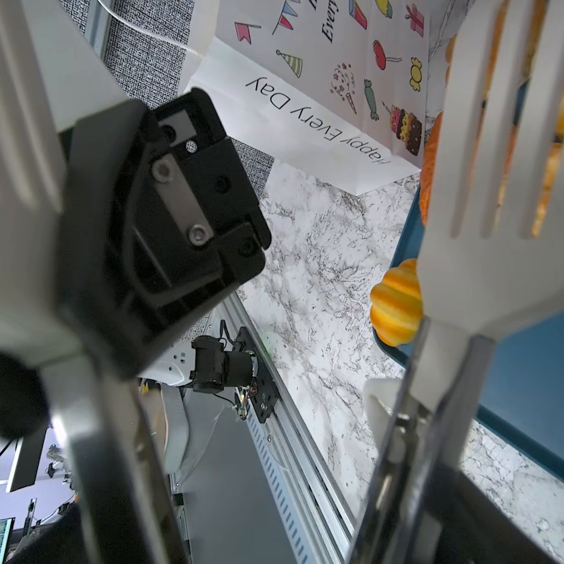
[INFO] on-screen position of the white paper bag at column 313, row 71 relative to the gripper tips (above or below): Above
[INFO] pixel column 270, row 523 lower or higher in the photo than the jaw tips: Lower
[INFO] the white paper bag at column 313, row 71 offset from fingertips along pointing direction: 27.2 centimetres
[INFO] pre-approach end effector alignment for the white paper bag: Right 2.9 centimetres, up 11.0 centimetres
